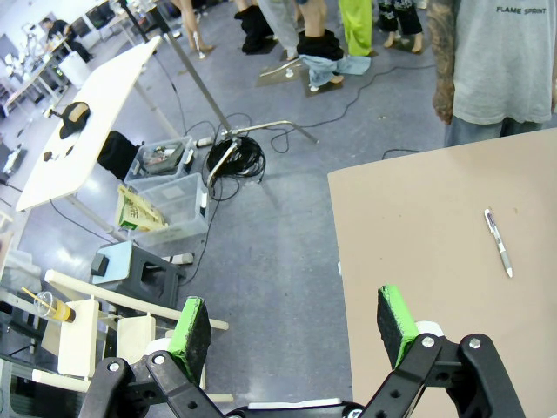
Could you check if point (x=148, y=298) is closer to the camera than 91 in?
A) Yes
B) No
A)
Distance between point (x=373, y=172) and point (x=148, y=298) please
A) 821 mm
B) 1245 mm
B)
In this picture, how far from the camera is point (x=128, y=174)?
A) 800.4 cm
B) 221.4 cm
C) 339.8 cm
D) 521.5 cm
B)
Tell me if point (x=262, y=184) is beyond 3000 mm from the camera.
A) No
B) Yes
A)
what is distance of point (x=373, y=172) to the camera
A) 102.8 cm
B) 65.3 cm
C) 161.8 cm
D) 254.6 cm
B)
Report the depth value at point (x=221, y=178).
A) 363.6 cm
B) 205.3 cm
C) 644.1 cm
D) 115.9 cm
B)
